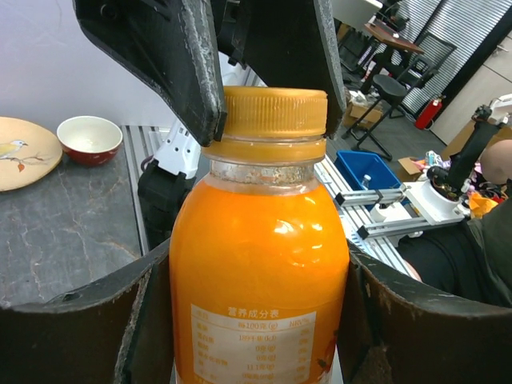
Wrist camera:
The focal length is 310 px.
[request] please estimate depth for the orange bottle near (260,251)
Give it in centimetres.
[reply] 8.5 centimetres.
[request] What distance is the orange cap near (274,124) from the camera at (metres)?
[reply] 0.086 metres.
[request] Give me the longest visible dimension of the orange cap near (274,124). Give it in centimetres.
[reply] 3.0 centimetres.
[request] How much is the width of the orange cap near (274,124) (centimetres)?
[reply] 2.1 centimetres.
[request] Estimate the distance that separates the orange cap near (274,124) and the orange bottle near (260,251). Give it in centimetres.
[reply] 3.5 centimetres.
